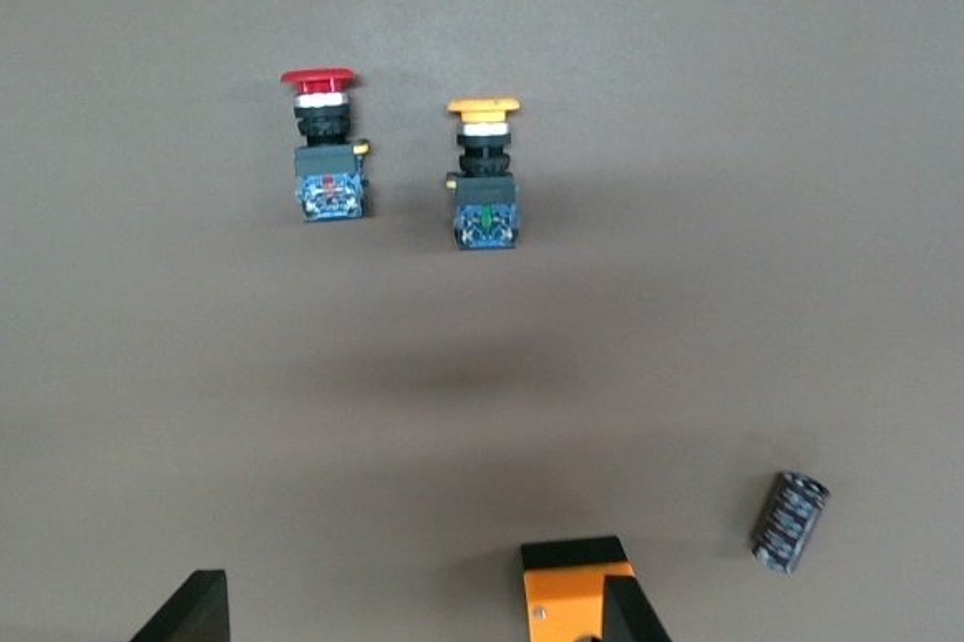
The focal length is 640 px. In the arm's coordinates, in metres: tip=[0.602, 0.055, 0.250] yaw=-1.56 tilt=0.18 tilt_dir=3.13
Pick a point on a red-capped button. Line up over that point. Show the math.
Red-capped button: pixel (327, 148)
Spot straight below the gripper: (444, 334)
Gap right in the image ≈ -0.060 m
Gap up in the image ≈ 0.113 m
Image right, in the arm's axes = (cos(yaw), sin(yaw)) = (cos(-1.56), sin(-1.56)) = (0.011, -1.000)
Image up, in the arm's axes = (-sin(yaw), cos(yaw)) = (1.000, 0.011)
Move = gap right · image right + gap up · image up = -0.060 · (0.011, -1.000) + 0.113 · (1.000, 0.011) = (0.112, 0.061) m
New position = tip + move = (0.602, 0.055) + (0.112, 0.061) = (0.714, 0.116) m
Length of the move = √(0.112² + 0.061²) = 0.128 m
Lined up before moving (within 0.02 m)? 0.128 ≥ 0.02, so no
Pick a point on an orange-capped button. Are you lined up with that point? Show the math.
Orange-capped button: pixel (485, 173)
Spot straight below the gripper: (444, 334)
Gap right in the image ≈ 0.025 m
Gap up in the image ≈ 0.099 m
Image right, in the arm's axes = (cos(yaw), sin(yaw)) = (cos(-1.56), sin(-1.56)) = (0.011, -1.000)
Image up, in the arm's axes = (-sin(yaw), cos(yaw)) = (1.000, 0.011)
Move = gap right · image right + gap up · image up = 0.025 · (0.011, -1.000) + 0.099 · (1.000, 0.011) = (0.099, -0.024) m
New position = tip + move = (0.602, 0.055) + (0.099, -0.024) = (0.701, 0.031) m
Length of the move = √(0.099² + (-0.024)²) = 0.102 m
Lined up (within 0.02 m)? 0.102 ≥ 0.02, so no
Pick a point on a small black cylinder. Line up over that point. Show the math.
Small black cylinder: pixel (790, 523)
Spot straight below the gripper: (444, 334)
Gap right in the image ≈ 0.230 m
Gap up in the image ≈ -0.126 m
Image right, in the arm's axes = (cos(yaw), sin(yaw)) = (cos(-1.56), sin(-1.56)) = (0.011, -1.000)
Image up, in the arm's axes = (-sin(yaw), cos(yaw)) = (1.000, 0.011)
Move = gap right · image right + gap up · image up = 0.230 · (0.011, -1.000) + (-0.126) · (1.000, 0.011) = (-0.123, -0.231) m
New position = tip + move = (0.602, 0.055) + (-0.123, -0.231) = (0.479, -0.176) m
Length of the move = √((-0.123)² + (-0.231)²) = 0.262 m
Lined up before moving (within 0.02 m)? 0.262 ≥ 0.02, so no
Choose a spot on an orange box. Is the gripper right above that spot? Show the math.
Orange box: pixel (576, 639)
Spot straight below the gripper: (444, 334)
Gap right in the image ≈ 0.083 m
Gap up in the image ≈ -0.186 m
Image right, in the arm's axes = (cos(yaw), sin(yaw)) = (cos(-1.56), sin(-1.56)) = (0.011, -1.000)
Image up, in the arm's axes = (-sin(yaw), cos(yaw)) = (1.000, 0.011)
Move = gap right · image right + gap up · image up = 0.083 · (0.011, -1.000) + (-0.186) · (1.000, 0.011) = (-0.185, -0.085) m
New position = tip + move = (0.602, 0.055) + (-0.185, -0.085) = (0.417, -0.030) m
Length of the move = √((-0.185)² + (-0.085)²) = 0.204 m
Lined up (within 0.02 m)? 0.204 ≥ 0.02, so no
